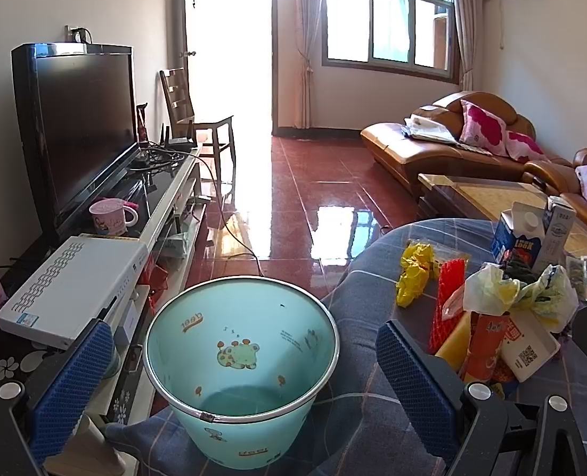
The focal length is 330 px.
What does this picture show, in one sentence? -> It shows a home living room seen from behind a gripper, with an open light teal container in front and assorted packaged items on the right.
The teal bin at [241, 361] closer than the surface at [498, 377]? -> nope
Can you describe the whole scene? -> This is a living room with a shiny reddish floor, a brown leather sofa by a window and a low stand along the left wall. In the foreground, an open pale teal container sits next to a dark cloth-covered surface piled with assorted packages. Dark gripper parts with blue pads show at the lower edges of the view.
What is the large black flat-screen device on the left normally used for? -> It is normally used for watching television programmes and videos.
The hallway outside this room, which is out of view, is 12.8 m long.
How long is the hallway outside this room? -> 12.8 m
